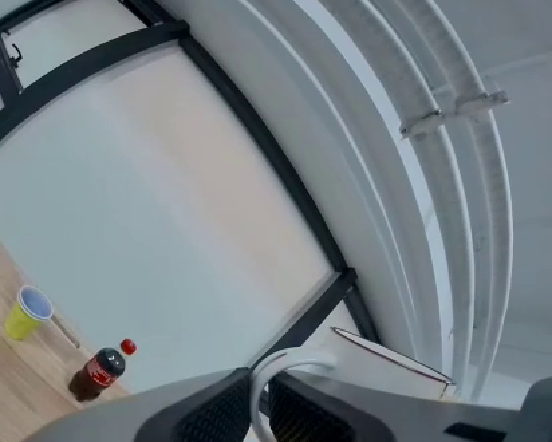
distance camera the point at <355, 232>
approx. 39.9 inches
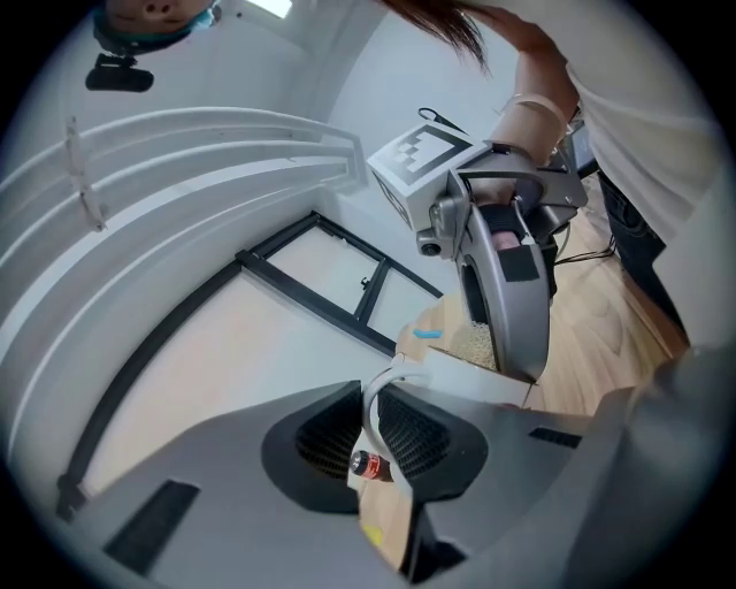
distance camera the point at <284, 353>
approx. 31.6 inches
